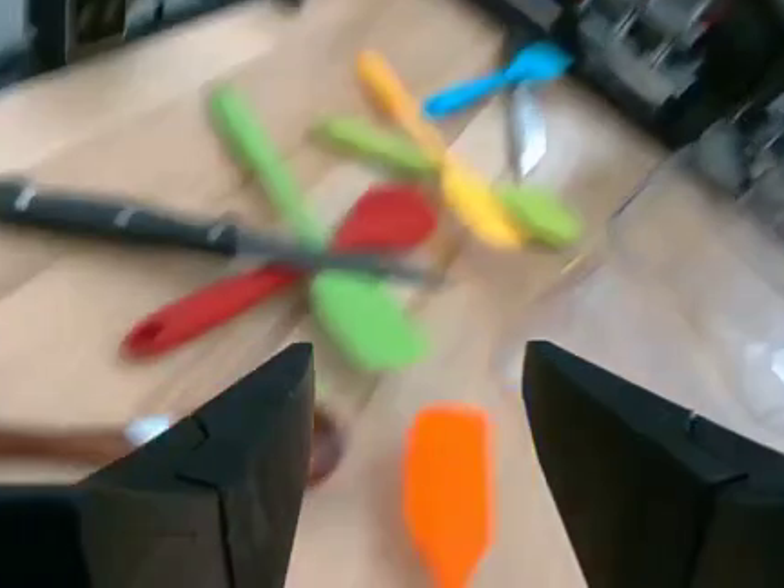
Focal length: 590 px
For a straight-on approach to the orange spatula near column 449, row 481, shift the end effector 2 cm to the right and 11 cm down.
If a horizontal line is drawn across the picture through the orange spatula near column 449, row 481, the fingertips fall above it.
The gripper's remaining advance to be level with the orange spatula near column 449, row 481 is 9 cm.
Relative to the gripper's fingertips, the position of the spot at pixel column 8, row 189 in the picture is higher.
